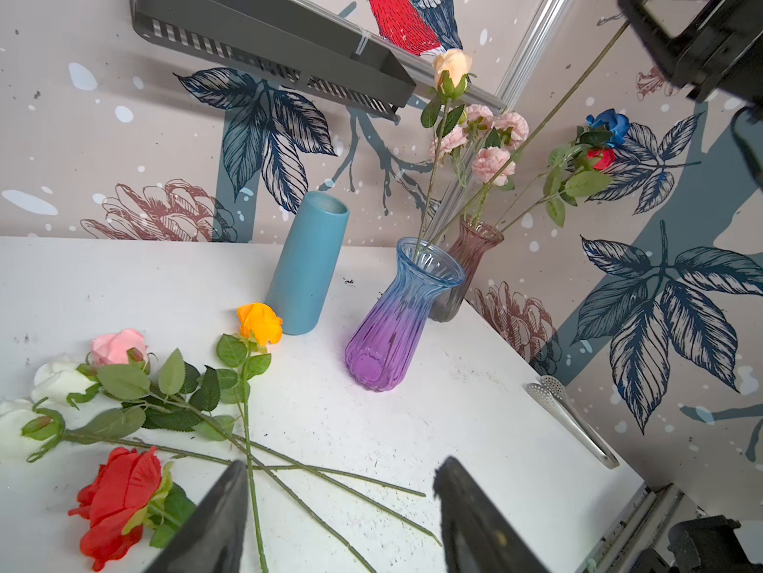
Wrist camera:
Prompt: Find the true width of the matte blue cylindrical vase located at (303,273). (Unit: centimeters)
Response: Somewhere near 8.4 centimeters.

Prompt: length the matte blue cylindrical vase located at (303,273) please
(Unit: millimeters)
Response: Best guess, 221 millimeters.

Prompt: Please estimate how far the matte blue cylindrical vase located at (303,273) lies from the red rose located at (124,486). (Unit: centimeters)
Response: Approximately 30.8 centimeters.

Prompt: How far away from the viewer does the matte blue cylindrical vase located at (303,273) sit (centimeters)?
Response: Somewhere near 49.9 centimeters.

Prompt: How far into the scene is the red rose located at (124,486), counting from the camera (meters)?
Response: The red rose located at (124,486) sits about 0.287 meters away.

